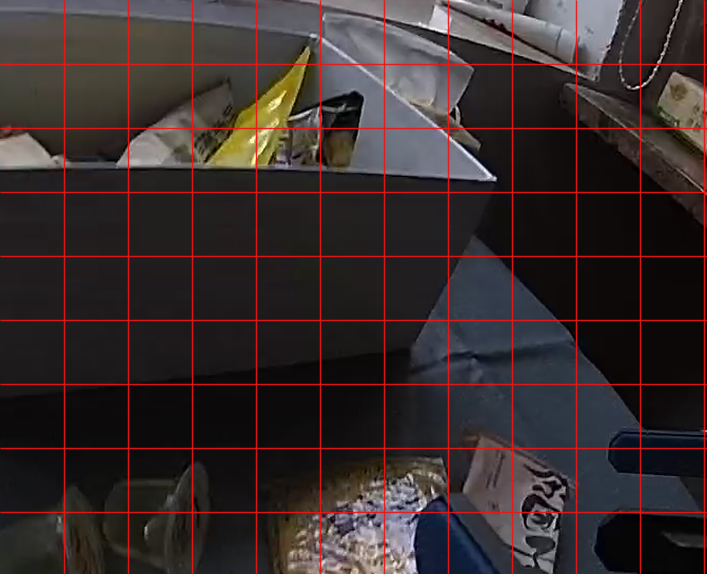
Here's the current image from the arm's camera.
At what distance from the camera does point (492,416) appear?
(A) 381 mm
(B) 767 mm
(A)

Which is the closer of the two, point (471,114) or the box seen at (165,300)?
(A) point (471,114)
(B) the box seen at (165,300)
(B)

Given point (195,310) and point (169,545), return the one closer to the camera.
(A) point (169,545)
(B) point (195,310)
(A)

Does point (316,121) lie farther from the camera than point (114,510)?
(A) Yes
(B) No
(A)

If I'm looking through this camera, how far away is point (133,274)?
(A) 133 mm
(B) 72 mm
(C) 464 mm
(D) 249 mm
(D)

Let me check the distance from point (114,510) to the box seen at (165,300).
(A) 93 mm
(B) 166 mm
(A)

